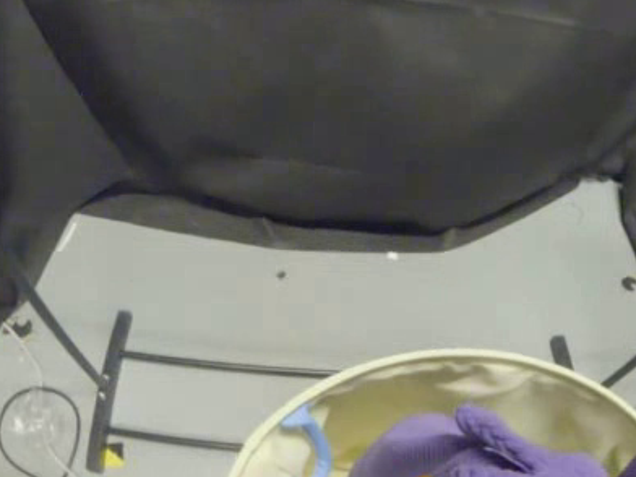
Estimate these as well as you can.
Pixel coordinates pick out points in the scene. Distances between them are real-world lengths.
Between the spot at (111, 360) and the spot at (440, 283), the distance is 73.8cm.
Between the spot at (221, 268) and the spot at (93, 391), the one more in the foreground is the spot at (93, 391).
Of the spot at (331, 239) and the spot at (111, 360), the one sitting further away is the spot at (331, 239).
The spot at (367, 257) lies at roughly 117.0cm from the camera.
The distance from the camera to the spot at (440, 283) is 114.5cm.
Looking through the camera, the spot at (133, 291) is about 105.8cm away.
